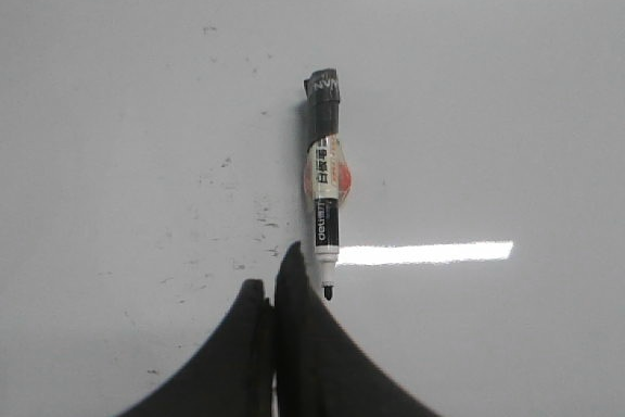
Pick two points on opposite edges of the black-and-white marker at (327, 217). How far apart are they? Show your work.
Actual span ≈ 13.6 cm
Edge pixels: (321, 71), (331, 296)
Apparent span = sqrt((331 - 321)^2 + (296 - 71)^2) = 225 px
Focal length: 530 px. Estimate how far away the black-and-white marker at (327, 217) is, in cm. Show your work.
Distance from the camera = focal length * actual span / apparent span = 530 * 13.6 / 225 = 32.0 cm
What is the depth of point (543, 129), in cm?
34.1
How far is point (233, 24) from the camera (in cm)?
36.1
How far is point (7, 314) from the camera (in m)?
0.332
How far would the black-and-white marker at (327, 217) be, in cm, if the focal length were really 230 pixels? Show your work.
Distance from the camera = focal length * actual span / apparent span = 230 * 13.6 / 225 = 13.9 cm
